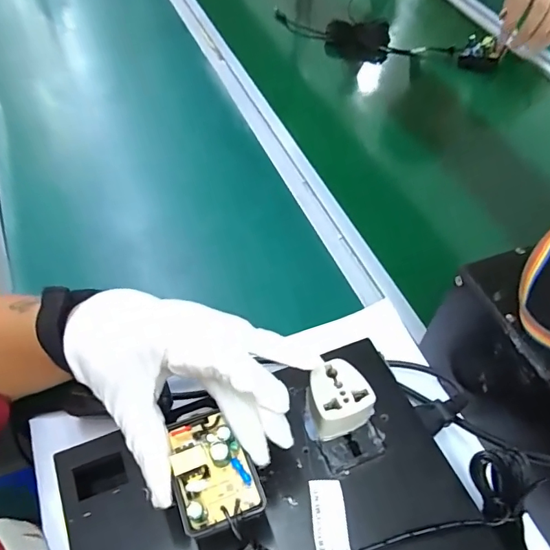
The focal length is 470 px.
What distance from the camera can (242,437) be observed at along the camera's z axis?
0.746 feet

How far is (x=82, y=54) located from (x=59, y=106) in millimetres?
105

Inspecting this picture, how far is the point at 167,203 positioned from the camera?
23.14 inches

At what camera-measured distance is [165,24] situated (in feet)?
2.53

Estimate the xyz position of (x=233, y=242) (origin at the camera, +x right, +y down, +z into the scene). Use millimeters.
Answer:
(-47, -32, 539)

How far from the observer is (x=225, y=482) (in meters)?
0.22

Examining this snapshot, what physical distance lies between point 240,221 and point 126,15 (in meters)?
0.47

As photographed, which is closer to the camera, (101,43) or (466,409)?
(466,409)

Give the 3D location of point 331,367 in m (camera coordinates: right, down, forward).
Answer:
(0.036, 0.060, 0.287)

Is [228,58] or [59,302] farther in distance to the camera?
[228,58]

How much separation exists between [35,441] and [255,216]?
12.65 inches

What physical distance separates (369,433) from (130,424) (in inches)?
5.81

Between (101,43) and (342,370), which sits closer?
(342,370)

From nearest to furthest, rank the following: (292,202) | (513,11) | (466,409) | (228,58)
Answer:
(466,409)
(292,202)
(513,11)
(228,58)

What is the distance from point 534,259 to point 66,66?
0.70 metres

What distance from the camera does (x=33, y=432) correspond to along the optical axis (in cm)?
34.5

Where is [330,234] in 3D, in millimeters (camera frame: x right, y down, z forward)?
(58, -38, 503)

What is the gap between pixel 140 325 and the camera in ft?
0.83

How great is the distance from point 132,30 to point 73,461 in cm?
69.8

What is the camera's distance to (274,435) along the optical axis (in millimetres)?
240

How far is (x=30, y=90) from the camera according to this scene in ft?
2.37

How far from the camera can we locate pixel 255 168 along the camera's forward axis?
0.57m

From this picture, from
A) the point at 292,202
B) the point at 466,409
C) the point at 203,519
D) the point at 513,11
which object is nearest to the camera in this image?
the point at 203,519
